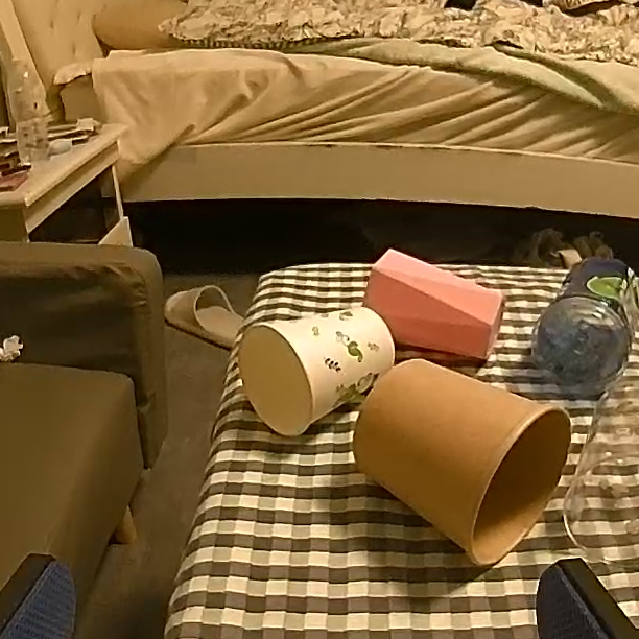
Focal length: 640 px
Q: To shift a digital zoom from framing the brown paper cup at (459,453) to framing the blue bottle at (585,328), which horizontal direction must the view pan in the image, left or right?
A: right
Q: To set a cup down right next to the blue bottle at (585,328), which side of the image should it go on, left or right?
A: right
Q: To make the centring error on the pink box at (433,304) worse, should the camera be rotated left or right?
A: left
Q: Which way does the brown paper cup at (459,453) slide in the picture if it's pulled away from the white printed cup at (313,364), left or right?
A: right
